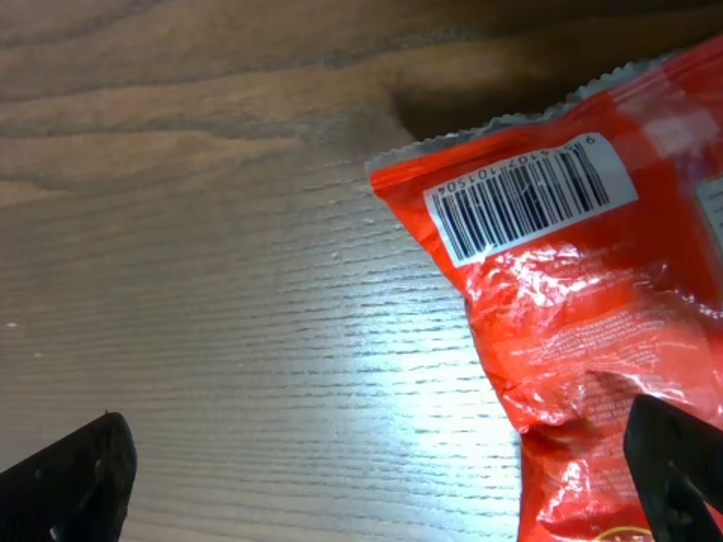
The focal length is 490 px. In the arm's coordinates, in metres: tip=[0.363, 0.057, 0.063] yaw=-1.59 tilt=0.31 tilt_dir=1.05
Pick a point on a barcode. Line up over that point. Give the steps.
Barcode: at (541, 190)
Spot straight below the gripper: (428, 312)
Error right in the image: about 0.030 m
Error up in the image: about 0.046 m
Image right, in the arm's axes = (cos(yaw), sin(yaw)) = (cos(-1.59), sin(-1.59)) = (-0.019, -1.000)
Image up, in the arm's axes = (-sin(yaw), cos(yaw)) = (1.000, -0.019)
Move = error right * image right + error up * image up = 0.030 * (-0.019, -1.000) + 0.046 * (1.000, -0.019) = (0.045, -0.031) m
New position = tip + move = (0.363, 0.057) + (0.045, -0.031) = (0.408, 0.026) m
Distance to move = sqrt(0.045^2 + (-0.031)^2) = 0.055 m
Lined up before the move (within 0.02 m)? 0.055 >= 0.02, so no
